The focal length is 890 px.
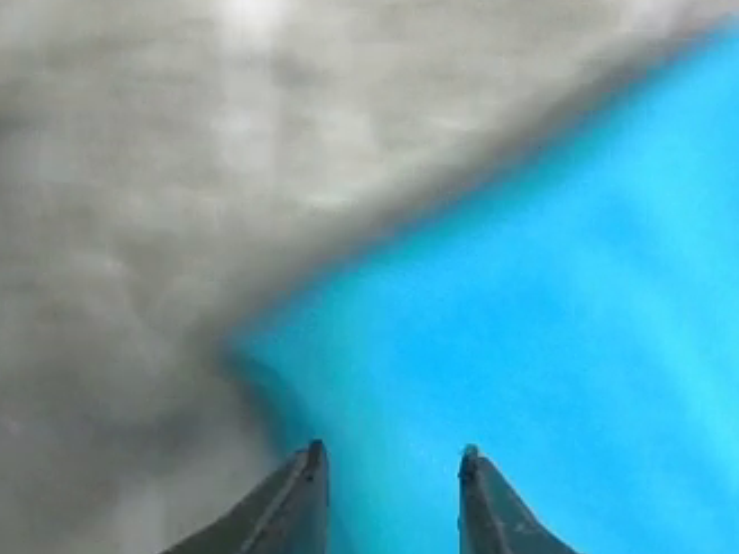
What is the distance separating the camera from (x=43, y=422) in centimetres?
17.5

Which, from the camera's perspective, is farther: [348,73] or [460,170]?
[460,170]

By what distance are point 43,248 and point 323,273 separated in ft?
0.221

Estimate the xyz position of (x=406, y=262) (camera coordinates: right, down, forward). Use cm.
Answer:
(0.9, -0.3, 21.5)

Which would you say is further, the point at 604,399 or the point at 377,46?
the point at 604,399

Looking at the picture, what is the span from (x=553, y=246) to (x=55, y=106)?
0.436ft

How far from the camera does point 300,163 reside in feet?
0.704

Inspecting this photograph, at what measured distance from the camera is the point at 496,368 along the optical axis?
9.12 inches

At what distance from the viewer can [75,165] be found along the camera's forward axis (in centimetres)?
18.0

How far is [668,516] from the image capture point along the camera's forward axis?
27.7 centimetres

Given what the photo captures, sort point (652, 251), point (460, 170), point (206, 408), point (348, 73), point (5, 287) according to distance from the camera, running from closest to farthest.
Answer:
point (5, 287) < point (206, 408) < point (348, 73) < point (460, 170) < point (652, 251)

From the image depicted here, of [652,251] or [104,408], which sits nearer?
[104,408]

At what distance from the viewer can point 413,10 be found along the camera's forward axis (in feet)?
0.778

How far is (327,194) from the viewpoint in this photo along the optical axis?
0.220m

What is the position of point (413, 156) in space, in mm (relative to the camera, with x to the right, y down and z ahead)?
(12, -31, 237)

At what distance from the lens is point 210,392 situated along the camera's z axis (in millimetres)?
199

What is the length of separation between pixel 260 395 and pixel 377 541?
4.6 centimetres

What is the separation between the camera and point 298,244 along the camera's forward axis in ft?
0.702

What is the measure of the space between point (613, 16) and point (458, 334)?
13.5 centimetres

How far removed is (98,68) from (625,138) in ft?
0.504

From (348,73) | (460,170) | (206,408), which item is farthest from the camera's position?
(460,170)

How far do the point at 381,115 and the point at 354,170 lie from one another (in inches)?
0.66

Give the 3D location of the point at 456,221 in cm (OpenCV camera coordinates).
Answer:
(2.3, -1.4, 23.2)
